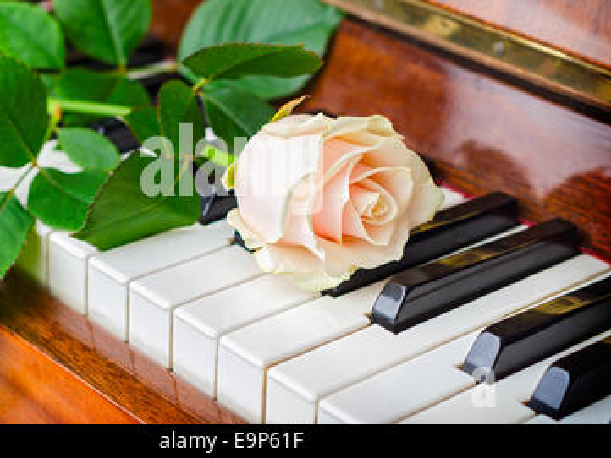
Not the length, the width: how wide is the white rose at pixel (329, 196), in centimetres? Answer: 7.0 cm wide.
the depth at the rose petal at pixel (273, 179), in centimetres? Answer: 54.6 cm from the camera.
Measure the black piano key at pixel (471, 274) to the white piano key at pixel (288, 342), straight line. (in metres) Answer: I'd say 0.079 m.
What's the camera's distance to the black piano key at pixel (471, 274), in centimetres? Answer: That's 59.1 cm.
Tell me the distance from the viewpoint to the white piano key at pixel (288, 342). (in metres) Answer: Roughly 0.556 m.
